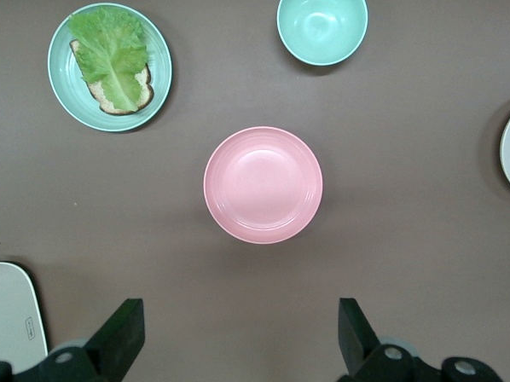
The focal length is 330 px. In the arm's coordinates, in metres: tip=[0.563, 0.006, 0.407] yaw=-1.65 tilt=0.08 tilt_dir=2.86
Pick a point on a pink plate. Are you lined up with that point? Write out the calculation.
Pink plate: at (263, 181)
Where the gripper would land: (260, 178)
Gap right in the picture ≈ 0.004 m
Gap up in the picture ≈ -0.006 m
Picture right, in the arm's axes = (cos(yaw), sin(yaw)) = (cos(-1.65), sin(-1.65)) = (-0.079, -0.997)
Picture up, in the arm's axes = (-sin(yaw), cos(yaw)) = (0.997, -0.079)
Move = gap right × picture right + gap up × picture up = 0.004 × (-0.079, -0.997) + (-0.006) × (0.997, -0.079) = (-0.006, -0.004) m
New position = tip + move = (0.563, 0.006) + (-0.006, -0.004) = (0.557, 0.002) m
Distance to move = √((-0.006)² + (-0.004)²) = 0.007 m
Lined up (within 0.02 m)? 0.007 < 0.02, so yes
